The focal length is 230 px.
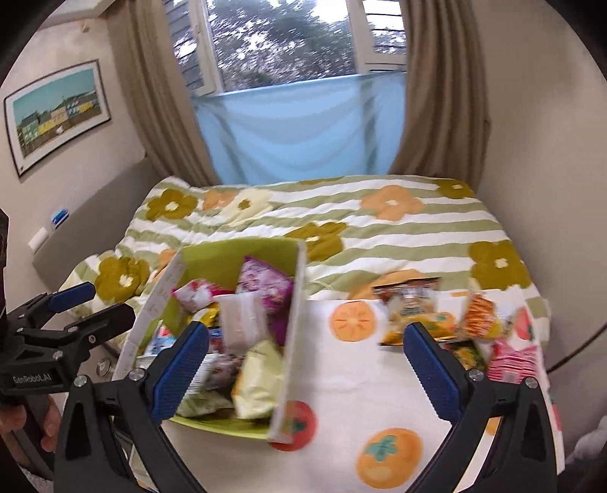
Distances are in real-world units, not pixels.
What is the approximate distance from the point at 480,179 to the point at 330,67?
1086 millimetres

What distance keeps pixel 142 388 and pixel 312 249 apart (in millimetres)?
765

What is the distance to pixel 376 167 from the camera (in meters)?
1.396

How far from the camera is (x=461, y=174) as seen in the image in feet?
3.618

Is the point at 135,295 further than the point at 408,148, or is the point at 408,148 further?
the point at 408,148

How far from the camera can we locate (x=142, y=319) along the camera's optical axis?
307 mm

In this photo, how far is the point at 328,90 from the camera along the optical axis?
43.05 inches

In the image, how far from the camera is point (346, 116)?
119.6cm

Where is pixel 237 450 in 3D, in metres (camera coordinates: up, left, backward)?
(-0.278, 0.097, -0.243)

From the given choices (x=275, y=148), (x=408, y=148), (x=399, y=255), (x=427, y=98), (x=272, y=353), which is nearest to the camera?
(x=272, y=353)

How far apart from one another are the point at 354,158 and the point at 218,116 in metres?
0.937

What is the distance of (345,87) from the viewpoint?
3.515ft

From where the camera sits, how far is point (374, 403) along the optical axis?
0.904 feet

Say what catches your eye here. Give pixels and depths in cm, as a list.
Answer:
- blue sheet (300, 129): 128.4 cm
- green box (213, 261): 42.7 cm
- flowered striped quilt (379, 223): 87.4 cm
- white pouch (241, 320): 31.3 cm
- purple bag (265, 282): 36.5 cm

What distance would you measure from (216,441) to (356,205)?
3.174 feet

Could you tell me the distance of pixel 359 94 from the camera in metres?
1.087

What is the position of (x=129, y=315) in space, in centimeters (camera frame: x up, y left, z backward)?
(-7.0, 21.6, -22.2)

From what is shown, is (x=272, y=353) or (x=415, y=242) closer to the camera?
(x=272, y=353)
